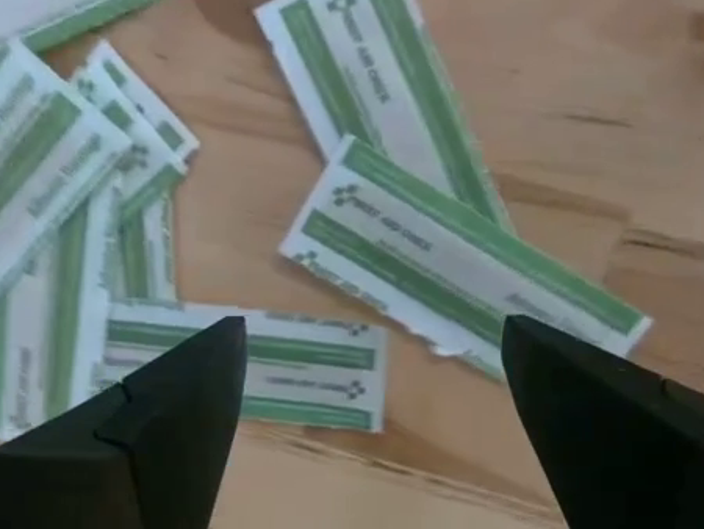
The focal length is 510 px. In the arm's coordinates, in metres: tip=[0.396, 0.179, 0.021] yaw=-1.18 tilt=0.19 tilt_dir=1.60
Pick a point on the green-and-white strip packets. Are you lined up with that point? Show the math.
Green-and-white strip packets: pixel (460, 255)
Going straight down, the gripper lands at: (392, 290)
Error right in the image ≈ 0.017 m
Error up in the image ≈ 0.010 m
Image right, in the arm's axes = (cos(yaw), sin(yaw)) = (cos(-1.18), sin(-1.18)) = (0.381, -0.925)
Image up, in the arm's axes = (-sin(yaw), cos(yaw)) = (0.925, 0.381)
Move = error right × image right + error up × image up = 0.017 × (0.381, -0.925) + 0.010 × (0.925, 0.381) = (0.016, -0.012) m
New position = tip + move = (0.396, 0.179) + (0.016, -0.012) = (0.412, 0.167) m
Length of the move = √(0.016² + (-0.012)²) = 0.02000 m
Lined up (within 0.02 m)? 0.02000 ≥ 0.02, so no
